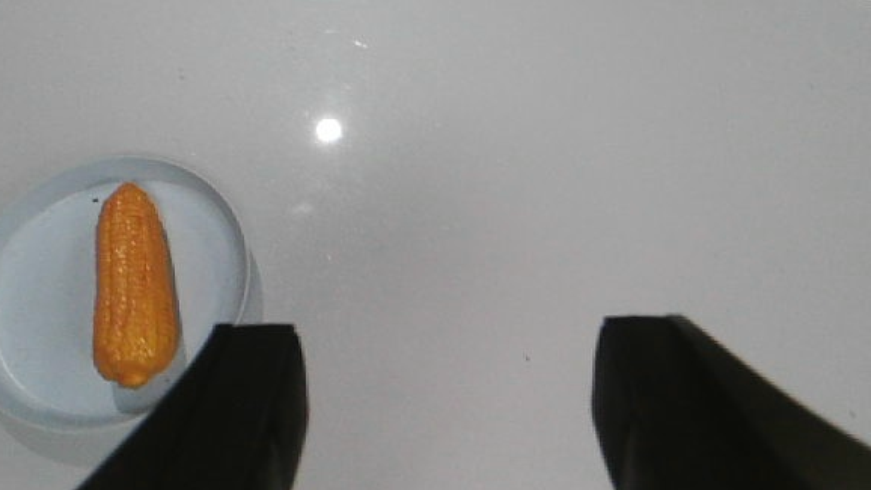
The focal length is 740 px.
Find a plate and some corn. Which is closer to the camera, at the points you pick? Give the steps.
Plate: pixel (26, 300), depth ≈ 49.7 cm
Corn: pixel (133, 323), depth ≈ 45.0 cm
Compare the depths: 45.0 < 49.7
Closer: corn
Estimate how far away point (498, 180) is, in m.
0.537
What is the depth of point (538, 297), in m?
0.502
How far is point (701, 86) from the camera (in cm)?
57.2
